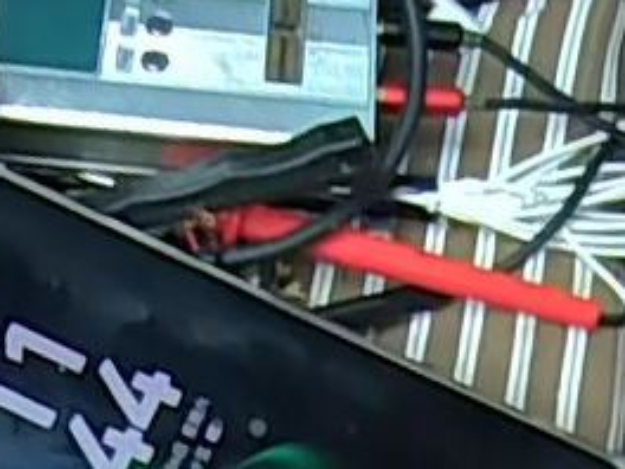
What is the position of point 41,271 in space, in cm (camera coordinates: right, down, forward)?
(-5.6, 0.8, 29.0)

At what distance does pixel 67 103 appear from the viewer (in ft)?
1.030

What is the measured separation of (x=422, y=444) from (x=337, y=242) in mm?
58

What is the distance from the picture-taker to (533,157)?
1.168 feet

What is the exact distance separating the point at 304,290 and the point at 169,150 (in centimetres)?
5.0

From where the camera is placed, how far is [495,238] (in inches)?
13.75

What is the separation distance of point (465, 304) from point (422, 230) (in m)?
0.022

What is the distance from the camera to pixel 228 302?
0.296m

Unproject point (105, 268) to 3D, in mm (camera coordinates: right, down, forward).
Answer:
(-44, 7, 294)

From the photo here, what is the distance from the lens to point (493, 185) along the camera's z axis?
1.144 ft

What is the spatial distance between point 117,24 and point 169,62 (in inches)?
0.60

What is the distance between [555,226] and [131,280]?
11.3 centimetres

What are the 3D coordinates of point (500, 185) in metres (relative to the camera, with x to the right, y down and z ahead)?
(0.046, -0.012, 0.349)

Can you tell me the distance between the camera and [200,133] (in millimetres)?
317

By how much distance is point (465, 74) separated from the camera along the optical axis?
37.3 cm

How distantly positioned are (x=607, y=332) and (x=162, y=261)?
11.4 cm

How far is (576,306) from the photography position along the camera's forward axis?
341 millimetres

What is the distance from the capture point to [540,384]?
34.5 centimetres
